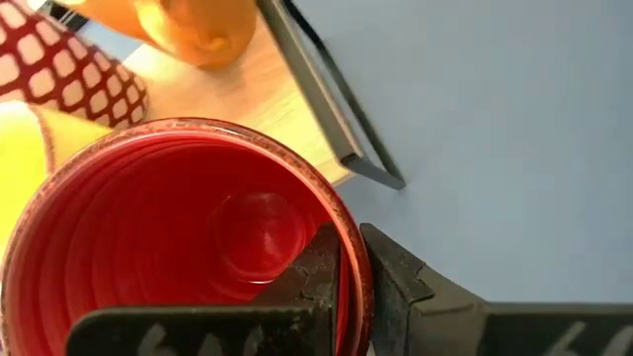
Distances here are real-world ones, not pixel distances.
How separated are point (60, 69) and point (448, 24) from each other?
0.335 meters

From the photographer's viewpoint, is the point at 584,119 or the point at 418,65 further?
the point at 418,65

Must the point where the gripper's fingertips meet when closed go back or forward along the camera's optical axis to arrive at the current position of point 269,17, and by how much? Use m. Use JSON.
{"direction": "forward", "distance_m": 0.080}

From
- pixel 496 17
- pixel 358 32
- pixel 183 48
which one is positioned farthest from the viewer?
pixel 358 32

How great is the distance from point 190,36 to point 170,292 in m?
0.149

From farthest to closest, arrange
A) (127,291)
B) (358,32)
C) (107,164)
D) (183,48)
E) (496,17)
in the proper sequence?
(358,32)
(496,17)
(183,48)
(127,291)
(107,164)

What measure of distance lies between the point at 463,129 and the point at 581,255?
0.146 meters

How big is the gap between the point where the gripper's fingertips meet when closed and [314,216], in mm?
21

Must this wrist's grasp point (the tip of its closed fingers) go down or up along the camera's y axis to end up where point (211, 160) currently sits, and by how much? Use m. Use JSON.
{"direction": "up", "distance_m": 0.026}

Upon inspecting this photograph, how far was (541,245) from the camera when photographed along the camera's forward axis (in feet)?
0.912

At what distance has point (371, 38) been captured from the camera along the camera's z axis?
357 mm

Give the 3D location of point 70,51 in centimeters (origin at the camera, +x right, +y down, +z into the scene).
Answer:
(-15.7, -8.1, 20.0)

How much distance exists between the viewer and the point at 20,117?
15.1 cm

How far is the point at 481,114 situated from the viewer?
0.307 metres

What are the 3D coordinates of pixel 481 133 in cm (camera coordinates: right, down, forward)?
(15.5, -4.5, 30.5)

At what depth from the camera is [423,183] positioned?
0.318 metres

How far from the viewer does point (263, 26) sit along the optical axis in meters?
0.230

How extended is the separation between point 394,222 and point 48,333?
0.915ft

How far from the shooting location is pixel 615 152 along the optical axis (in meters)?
0.267

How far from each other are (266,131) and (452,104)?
201 millimetres

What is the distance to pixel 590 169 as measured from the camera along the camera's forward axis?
0.272 metres

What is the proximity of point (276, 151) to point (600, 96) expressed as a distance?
329 millimetres

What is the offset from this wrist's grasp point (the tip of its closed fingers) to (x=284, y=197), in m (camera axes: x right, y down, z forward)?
(-0.025, -0.012, 0.024)

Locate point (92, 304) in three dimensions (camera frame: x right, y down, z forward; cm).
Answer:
(-7.4, 4.0, 10.3)

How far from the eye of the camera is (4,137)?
16.2 cm

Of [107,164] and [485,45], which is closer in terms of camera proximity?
[107,164]
